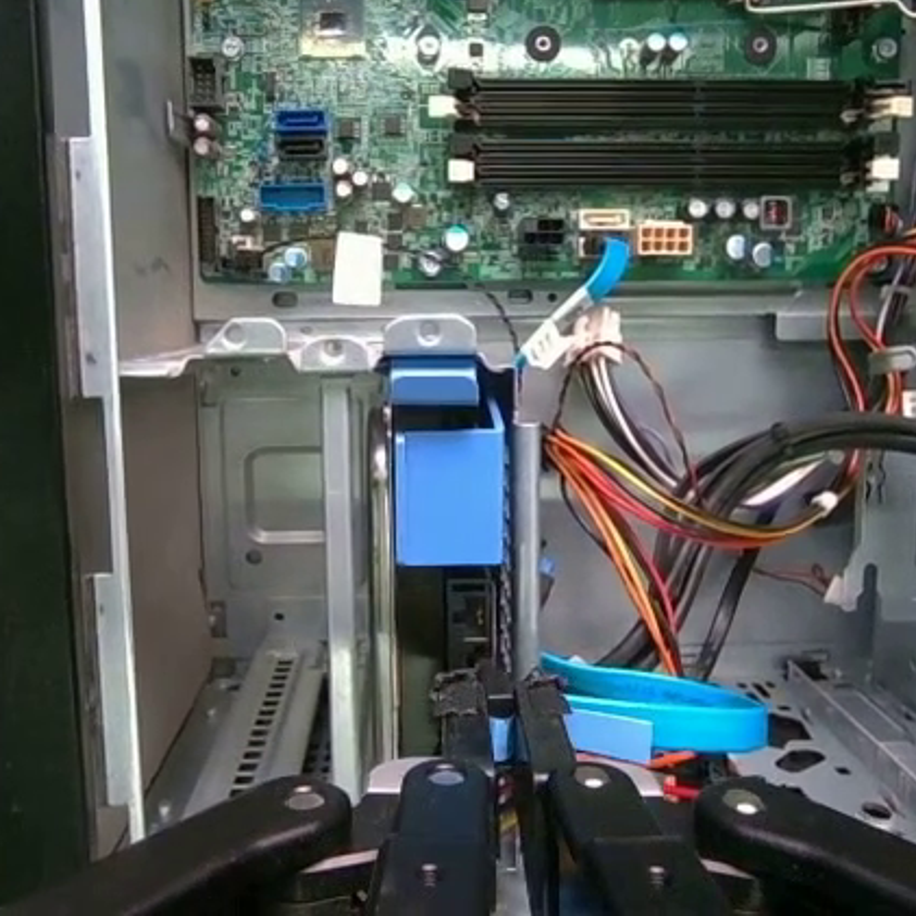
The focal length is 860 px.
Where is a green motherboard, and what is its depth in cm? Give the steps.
Location: (497, 72)
Endpoints: (190, 79), (895, 79)
Size in pixels = 895 - 190 = 705 px
True size: about 24.4 cm
Distance = focal length * true size / size in pixels = 860 * 24.4 / 705 = 29.8 cm
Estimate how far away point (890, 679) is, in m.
0.315
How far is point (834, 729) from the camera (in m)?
0.287
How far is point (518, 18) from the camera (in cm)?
29.4
